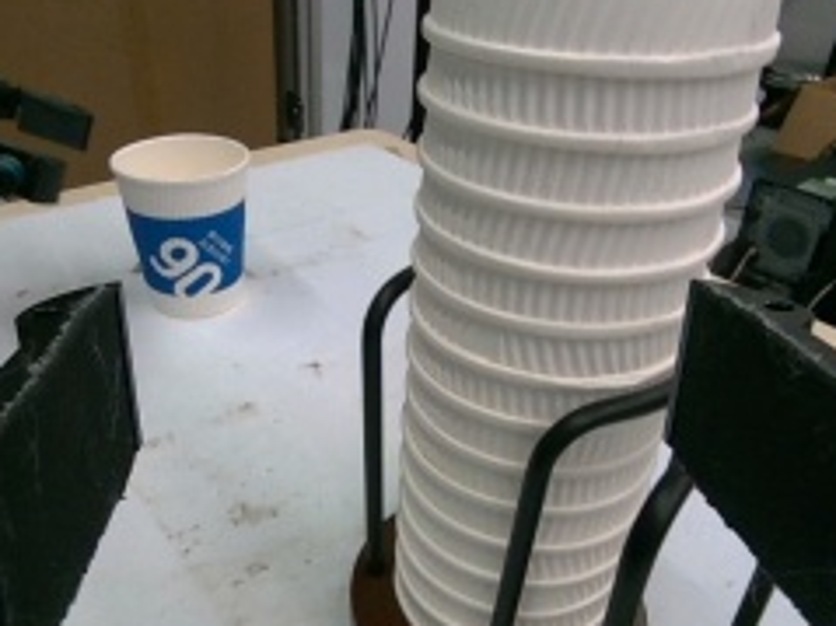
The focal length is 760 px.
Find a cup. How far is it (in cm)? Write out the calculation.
Location: (197, 250)
Endpoints: (178, 134), (178, 316)
Apparent size = 316 − 134 = 182 px
Physical size ≈ 11.1 cm
Distance from the camera = focal length × physical size / apparent size = 760 × 11.1 / 182 = 46.4 cm
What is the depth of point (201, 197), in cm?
41.6
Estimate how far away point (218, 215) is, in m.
0.43
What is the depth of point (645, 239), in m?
0.17
